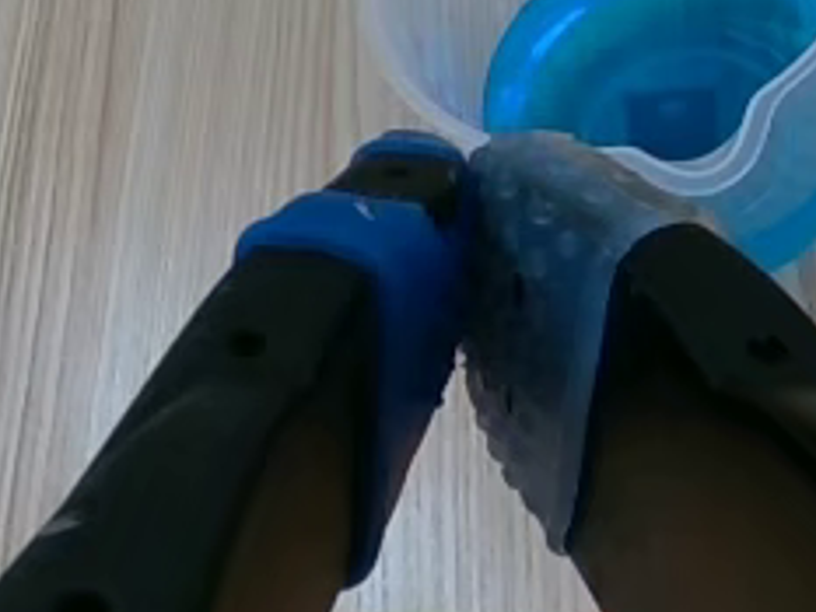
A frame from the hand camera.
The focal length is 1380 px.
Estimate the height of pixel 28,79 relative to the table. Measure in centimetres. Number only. 0.0
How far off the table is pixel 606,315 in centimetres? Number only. 18.2
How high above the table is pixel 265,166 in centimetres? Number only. 0.0
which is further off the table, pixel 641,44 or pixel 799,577 pixel 799,577
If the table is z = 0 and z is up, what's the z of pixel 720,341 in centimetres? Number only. 18.9
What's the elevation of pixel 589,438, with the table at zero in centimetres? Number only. 17.3
